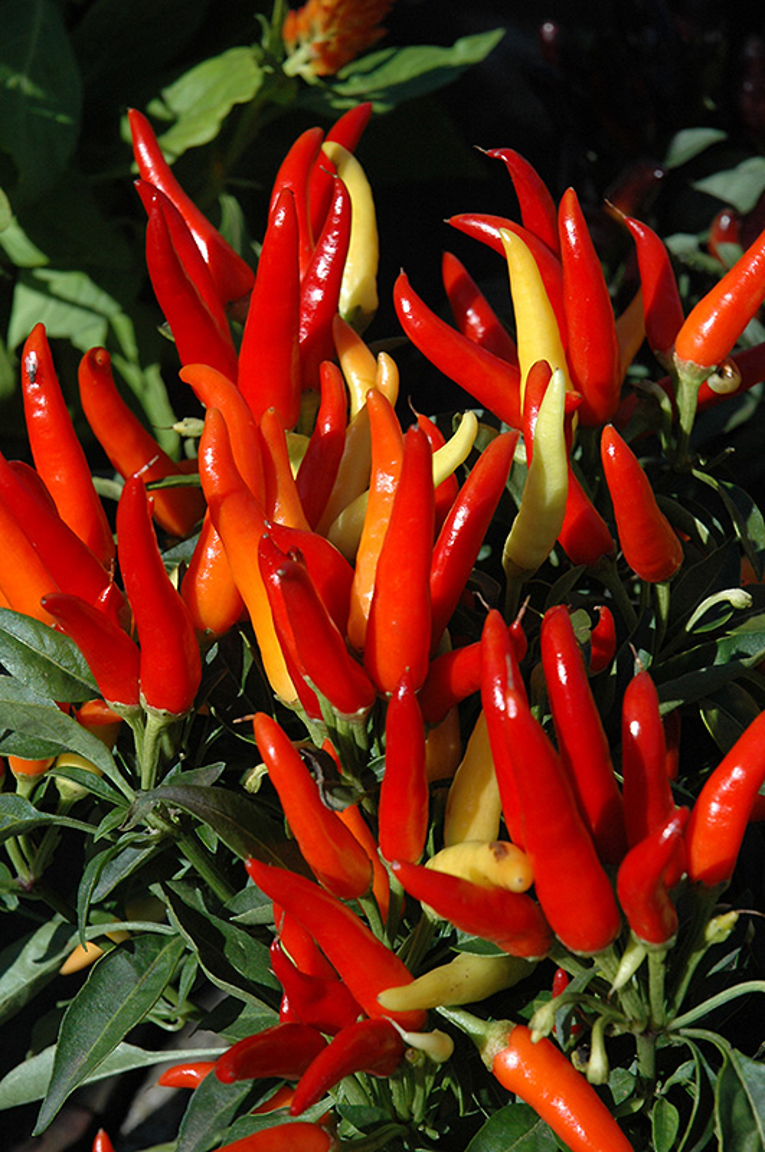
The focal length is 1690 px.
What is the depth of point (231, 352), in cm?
37.3
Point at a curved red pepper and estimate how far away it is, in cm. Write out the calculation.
Pixel: (581, 733)
Edges: (549, 609), (615, 863)
Span in pixels = √((615 − 549)² + (863 − 609)²) = 262 px
Real span ≈ 4.6 cm
Depth = focal length × real span ÷ span in pixels = 1690 × 4.6 ÷ 262 = 29.7 cm
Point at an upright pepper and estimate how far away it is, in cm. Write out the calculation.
Pixel: (59, 448)
Edges: (25, 342), (105, 566)
Span in pixels = √((105 − 25)² + (566 − 342)²) = 238 px
Real span ≈ 5.0 cm
Depth = focal length × real span ÷ span in pixels = 1690 × 5.0 ÷ 238 = 35.5 cm
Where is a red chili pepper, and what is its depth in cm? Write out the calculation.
Pixel: (405, 575)
Edges: (391, 690), (417, 428)
Span in pixels = √((417 − 391)² + (690 − 428)²) = 263 px
Real span ≈ 4.9 cm
Depth = focal length × real span ÷ span in pixels = 1690 × 4.9 ÷ 263 = 31.5 cm
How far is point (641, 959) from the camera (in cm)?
30.2
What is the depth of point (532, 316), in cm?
35.6
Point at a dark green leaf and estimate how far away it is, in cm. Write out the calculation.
Pixel: (108, 1013)
Edges: (35, 1134), (162, 936)
Span in pixels = √((162 − 35)² + (1134 − 936)²) = 235 px
Real span ≈ 4.7 cm
Depth = focal length × real span ÷ span in pixels = 1690 × 4.7 ÷ 235 = 33.8 cm
